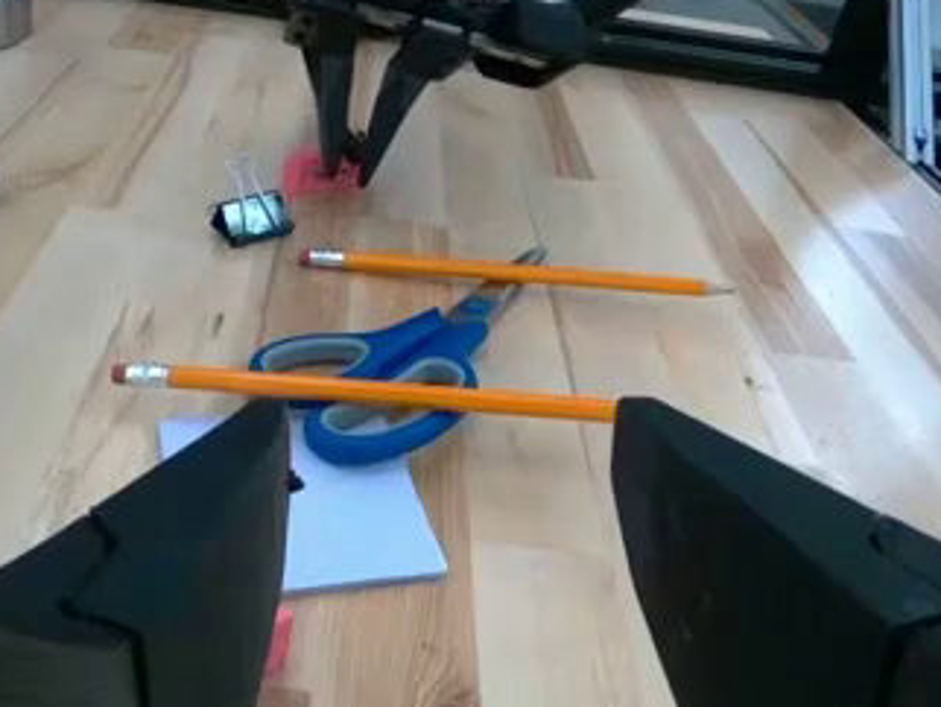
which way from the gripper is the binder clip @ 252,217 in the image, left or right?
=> left
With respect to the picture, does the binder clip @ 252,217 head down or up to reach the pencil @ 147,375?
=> down
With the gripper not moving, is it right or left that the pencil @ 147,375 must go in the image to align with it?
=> right
